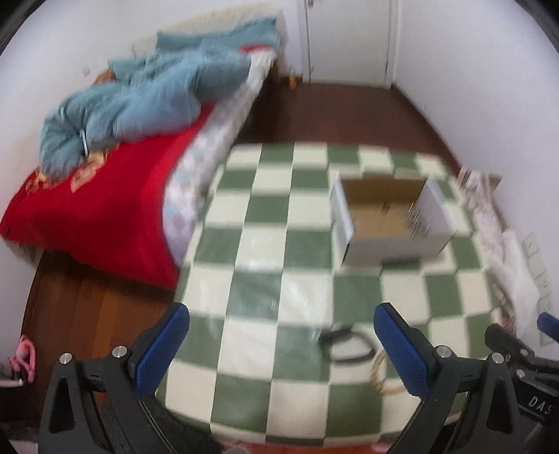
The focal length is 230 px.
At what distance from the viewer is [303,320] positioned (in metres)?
0.29

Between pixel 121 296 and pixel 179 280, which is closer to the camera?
pixel 179 280

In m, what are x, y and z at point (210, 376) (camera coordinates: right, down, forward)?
(-0.096, 0.203, 0.247)

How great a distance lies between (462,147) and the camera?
3.073 ft

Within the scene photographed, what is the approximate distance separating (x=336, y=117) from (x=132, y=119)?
1.38 meters

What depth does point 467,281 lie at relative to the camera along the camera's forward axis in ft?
0.92

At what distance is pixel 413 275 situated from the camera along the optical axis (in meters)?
0.30

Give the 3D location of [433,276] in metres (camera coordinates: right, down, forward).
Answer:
(0.255, 0.078, 0.299)

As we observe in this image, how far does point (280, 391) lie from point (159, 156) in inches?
21.26

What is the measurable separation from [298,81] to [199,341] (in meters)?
2.42

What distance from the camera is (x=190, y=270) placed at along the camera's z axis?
1.139 ft

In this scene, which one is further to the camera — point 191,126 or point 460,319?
point 191,126

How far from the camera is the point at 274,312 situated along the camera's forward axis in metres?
0.30

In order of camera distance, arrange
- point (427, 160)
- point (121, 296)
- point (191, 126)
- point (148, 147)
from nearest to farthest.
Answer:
point (427, 160)
point (148, 147)
point (191, 126)
point (121, 296)

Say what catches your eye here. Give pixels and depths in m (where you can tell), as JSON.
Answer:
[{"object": "black band", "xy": [348, 346]}, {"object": "bed", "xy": [107, 206], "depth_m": 0.417}]

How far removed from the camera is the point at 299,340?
27.1cm

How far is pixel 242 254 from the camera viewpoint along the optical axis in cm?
35.8

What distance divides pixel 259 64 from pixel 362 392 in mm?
1470
